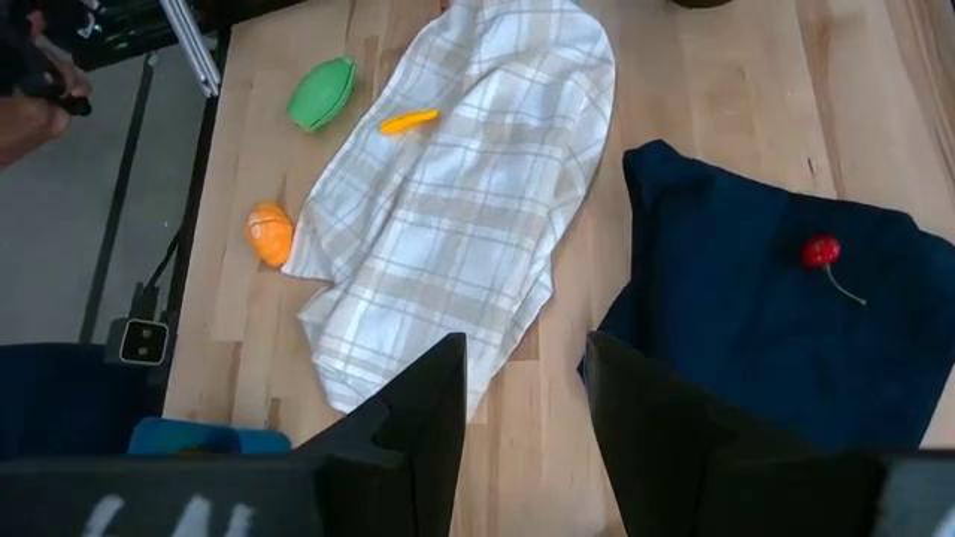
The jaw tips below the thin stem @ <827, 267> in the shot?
Yep.
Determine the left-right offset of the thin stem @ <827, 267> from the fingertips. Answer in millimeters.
Best guess: 222 millimeters to the right.
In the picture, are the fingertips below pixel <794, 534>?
Nope.
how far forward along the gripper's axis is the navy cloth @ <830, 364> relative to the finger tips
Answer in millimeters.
Close to 178 millimeters.
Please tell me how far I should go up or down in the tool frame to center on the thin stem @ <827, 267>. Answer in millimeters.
You'd move 60 millimeters down.
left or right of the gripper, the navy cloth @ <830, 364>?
For the navy cloth @ <830, 364>, it's right.
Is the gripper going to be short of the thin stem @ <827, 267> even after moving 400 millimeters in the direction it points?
nope
